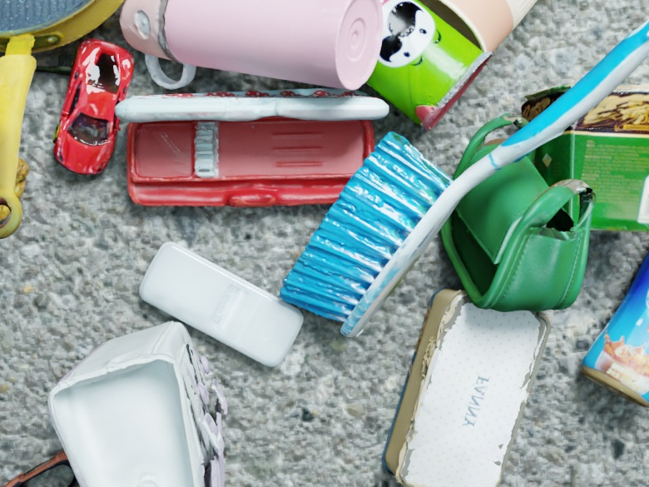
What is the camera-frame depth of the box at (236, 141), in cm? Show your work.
Opposite edges: (117, 117), (389, 108)
Actual size parallel to the image plane: about 21.0 cm
Size in the image = sqrt((389 - 117)^2 + (117 - 108)^2) = 272 px
Focal length: about 760 px
Distance from the camera = focal length * actual size / size in the image = 760 * 21.0 / 272 = 58.7 cm
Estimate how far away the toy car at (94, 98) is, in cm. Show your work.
Opposite edges: (109, 42), (76, 172)
Actual size parallel to the image plane: about 10.8 cm
Size in the image = sqrt((109 - 76)^2 + (172 - 42)^2) = 134 px
Distance from the camera = focal length * actual size / size in the image = 760 * 10.8 / 134 = 61.3 cm
